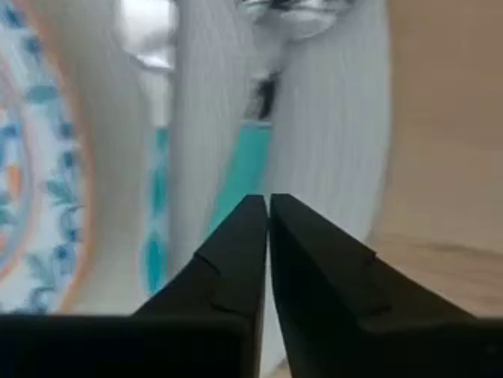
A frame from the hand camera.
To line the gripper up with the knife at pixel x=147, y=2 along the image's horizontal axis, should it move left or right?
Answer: Left
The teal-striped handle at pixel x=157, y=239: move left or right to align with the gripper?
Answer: Right
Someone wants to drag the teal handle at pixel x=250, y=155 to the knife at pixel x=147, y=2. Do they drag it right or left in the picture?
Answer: Left
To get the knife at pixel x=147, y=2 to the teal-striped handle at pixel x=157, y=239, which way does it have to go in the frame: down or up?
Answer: Down
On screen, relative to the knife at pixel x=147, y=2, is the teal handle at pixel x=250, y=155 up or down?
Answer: Down
